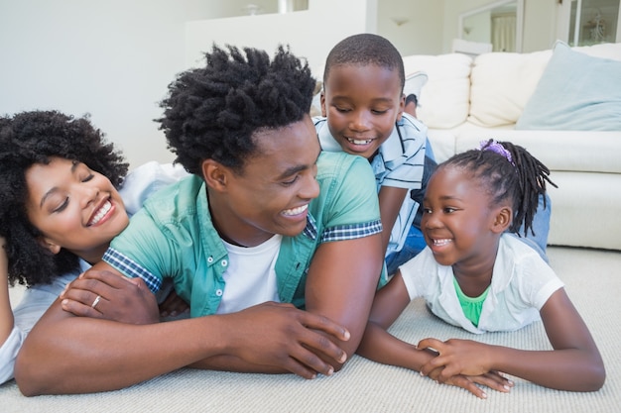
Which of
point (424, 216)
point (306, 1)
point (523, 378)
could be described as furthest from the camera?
point (306, 1)

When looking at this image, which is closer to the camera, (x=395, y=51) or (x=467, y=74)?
(x=395, y=51)

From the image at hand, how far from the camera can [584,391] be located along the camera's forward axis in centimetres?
97

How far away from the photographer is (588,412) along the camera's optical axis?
2.96 feet

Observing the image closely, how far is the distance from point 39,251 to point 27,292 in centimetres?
24

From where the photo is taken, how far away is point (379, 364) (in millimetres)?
1105

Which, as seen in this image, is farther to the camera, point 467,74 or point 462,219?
point 467,74

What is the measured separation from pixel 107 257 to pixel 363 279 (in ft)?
1.78

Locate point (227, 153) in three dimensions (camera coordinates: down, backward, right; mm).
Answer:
(-105, -948, -163)

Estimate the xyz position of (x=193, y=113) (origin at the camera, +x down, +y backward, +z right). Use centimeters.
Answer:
(-18, -94, -23)

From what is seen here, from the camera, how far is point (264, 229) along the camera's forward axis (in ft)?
3.37

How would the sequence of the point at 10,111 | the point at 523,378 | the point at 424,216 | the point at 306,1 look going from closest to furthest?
1. the point at 523,378
2. the point at 424,216
3. the point at 10,111
4. the point at 306,1

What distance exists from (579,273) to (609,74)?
3.82ft

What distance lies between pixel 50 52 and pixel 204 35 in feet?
4.89

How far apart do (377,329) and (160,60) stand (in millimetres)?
3444

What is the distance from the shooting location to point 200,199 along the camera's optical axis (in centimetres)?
110

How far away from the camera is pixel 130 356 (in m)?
0.91

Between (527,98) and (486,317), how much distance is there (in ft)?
6.22

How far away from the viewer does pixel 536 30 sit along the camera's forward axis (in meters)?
6.07

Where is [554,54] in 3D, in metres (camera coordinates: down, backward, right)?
(-0.81, -2.58, 1.31)

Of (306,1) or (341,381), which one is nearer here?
(341,381)

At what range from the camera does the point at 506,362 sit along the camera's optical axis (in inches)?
37.5

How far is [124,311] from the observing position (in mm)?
964
